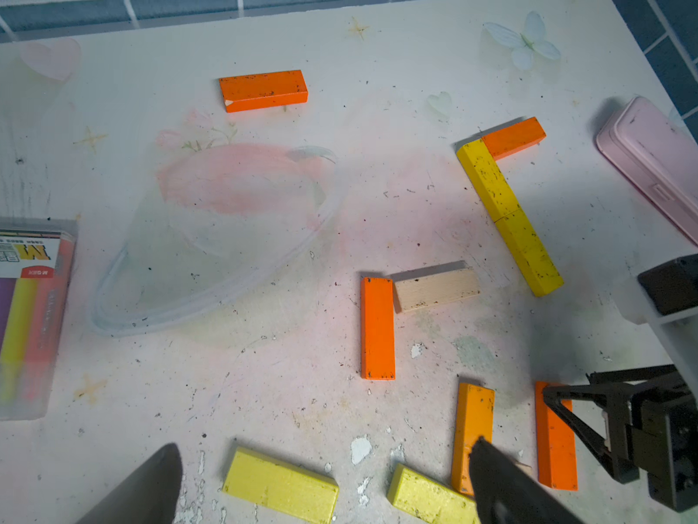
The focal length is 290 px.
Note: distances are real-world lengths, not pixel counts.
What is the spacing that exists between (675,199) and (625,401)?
12.40 inches

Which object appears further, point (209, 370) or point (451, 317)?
point (451, 317)

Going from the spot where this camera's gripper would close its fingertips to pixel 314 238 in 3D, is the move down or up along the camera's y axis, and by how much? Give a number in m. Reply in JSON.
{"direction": "up", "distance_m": 0.076}

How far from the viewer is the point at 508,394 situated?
301 millimetres

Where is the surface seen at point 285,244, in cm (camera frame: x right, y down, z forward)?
(-6.3, -1.5, 28.7)

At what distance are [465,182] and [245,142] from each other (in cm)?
25.0

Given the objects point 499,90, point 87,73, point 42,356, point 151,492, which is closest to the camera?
point 151,492

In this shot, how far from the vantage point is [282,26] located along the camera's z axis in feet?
1.174

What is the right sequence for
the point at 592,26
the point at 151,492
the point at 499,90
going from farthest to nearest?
the point at 592,26, the point at 499,90, the point at 151,492

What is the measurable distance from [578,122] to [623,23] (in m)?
0.223

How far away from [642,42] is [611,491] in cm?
64.5

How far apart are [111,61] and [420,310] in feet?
1.312

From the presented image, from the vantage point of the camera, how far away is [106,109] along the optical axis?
11.10 inches

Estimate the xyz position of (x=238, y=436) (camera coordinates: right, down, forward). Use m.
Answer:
(-0.093, 0.137, 0.234)

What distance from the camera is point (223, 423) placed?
0.234 m

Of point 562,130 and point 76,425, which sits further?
point 562,130

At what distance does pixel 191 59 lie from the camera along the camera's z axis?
31.8 cm

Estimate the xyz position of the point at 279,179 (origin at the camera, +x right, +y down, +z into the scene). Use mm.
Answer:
(-73, -79, 304)

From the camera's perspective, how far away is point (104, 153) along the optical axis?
27.0 centimetres

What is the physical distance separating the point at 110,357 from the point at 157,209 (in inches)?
5.08

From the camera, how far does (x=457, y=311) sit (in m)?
0.312

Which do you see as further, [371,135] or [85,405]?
[371,135]

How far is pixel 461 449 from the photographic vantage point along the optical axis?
0.868 ft

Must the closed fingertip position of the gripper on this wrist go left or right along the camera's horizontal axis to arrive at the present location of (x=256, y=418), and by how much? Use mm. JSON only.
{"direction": "left", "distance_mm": 72}

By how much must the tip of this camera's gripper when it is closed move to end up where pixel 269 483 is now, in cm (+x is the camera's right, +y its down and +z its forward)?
(-5.5, 10.8, 12.7)

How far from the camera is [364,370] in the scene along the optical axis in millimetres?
264

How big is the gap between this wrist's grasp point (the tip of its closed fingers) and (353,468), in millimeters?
193
